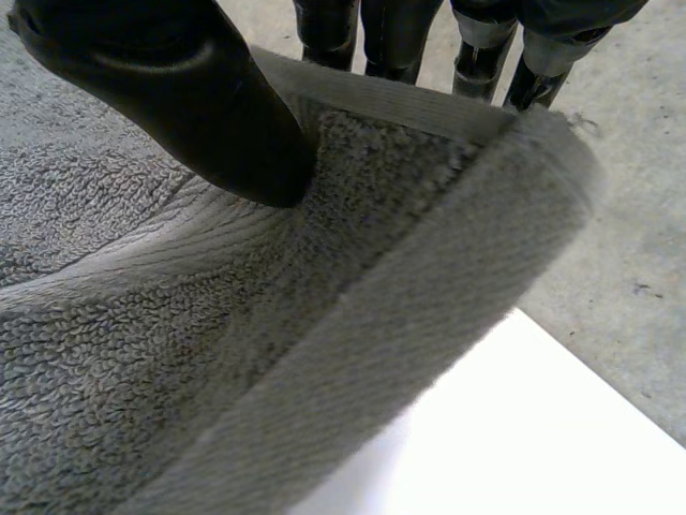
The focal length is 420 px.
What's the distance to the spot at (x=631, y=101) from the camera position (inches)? roughly 17.6in
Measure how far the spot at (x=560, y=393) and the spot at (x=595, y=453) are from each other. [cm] roughly 6.1cm
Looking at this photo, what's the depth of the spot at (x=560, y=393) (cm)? roughly 40.8cm
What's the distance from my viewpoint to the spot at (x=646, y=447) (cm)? roughly 40.9cm
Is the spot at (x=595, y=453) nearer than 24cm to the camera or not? no
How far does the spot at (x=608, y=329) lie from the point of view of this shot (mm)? roughly 479mm
